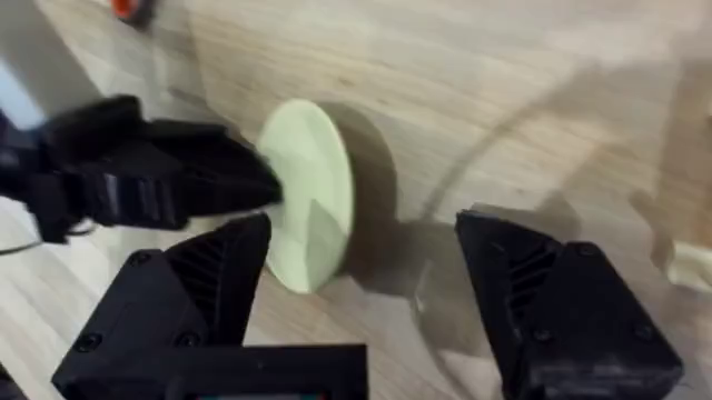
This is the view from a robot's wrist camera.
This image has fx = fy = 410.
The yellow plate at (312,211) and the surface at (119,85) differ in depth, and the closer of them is the yellow plate at (312,211).
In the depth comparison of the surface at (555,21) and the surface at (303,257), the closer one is the surface at (555,21).
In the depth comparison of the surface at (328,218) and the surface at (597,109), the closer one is the surface at (597,109).
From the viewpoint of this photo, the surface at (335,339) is 27.3 cm away.
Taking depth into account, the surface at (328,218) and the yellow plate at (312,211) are 1.7 cm apart.
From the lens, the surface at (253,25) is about 28.2 cm away.
